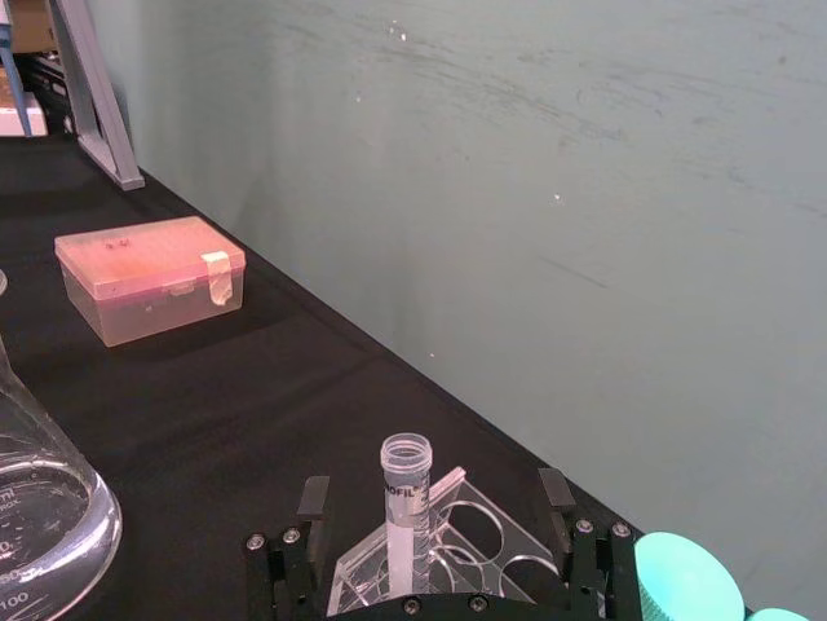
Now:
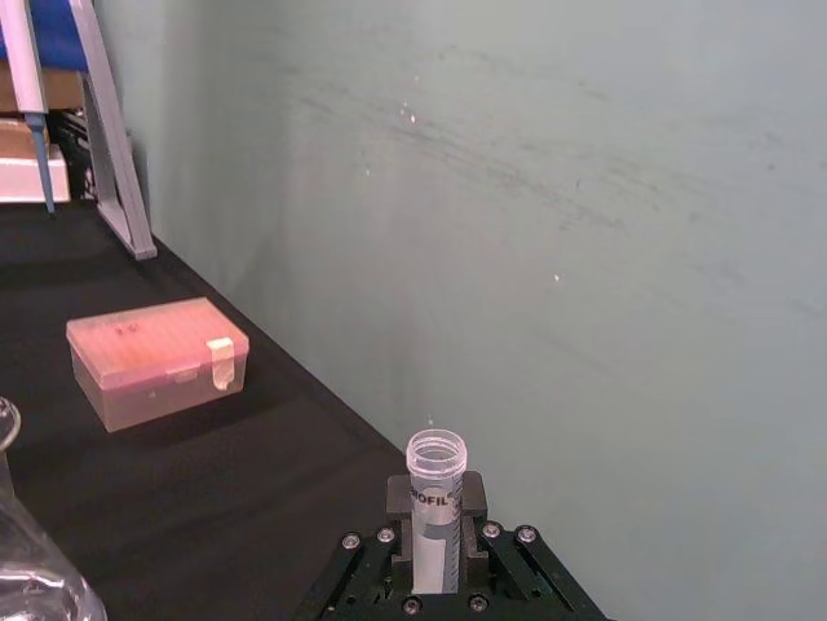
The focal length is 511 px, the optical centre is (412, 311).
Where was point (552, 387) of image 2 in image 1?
[553, 309]
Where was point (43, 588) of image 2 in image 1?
[50, 474]
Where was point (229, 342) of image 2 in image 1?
[224, 255]
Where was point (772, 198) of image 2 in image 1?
[781, 93]
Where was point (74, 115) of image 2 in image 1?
[46, 59]
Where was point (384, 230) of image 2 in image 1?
[377, 160]
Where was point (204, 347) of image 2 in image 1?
[199, 260]
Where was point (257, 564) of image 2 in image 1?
[266, 462]
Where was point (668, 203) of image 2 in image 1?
[672, 108]
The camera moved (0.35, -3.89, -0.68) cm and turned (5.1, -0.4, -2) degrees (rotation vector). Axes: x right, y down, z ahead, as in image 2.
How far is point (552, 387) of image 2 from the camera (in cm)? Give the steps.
Match in image 1: (553, 309)
Lens distortion: small
Without the rotation = (553, 309) rotated by (-5.1, 0.4, 2) degrees = (557, 360)
Shift in y = 360 - 387 = -27 px
Pixels from centre = 360 - 311 = 49 px
Depth = (focal length × move down - pixels from centre × move ahead) / shift = (511 × (-3.89) - 49 × (-0.68)) / (-27) = (-1987.79 - (-33.32)) / (-27) = -1954.47 / (-27) = 72.4 cm
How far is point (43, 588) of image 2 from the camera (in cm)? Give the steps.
Match in image 1: (50, 474)
Lens distortion: small
Without the rotation = (50, 474) rotated by (-5.1, 0.4, 2) degrees = (37, 511)
Shift in y = 511 - 588 = -77 px
Pixels from centre = 511 - 311 = 200 px
Depth = (focal length × move down - pixels from centre × move ahead) / shift = (511 × (-3.89) - 200 × (-0.68)) / (-77) = (-1987.79 - (-136)) / (-77) = -1851.79 / (-77) = 24.0 cm
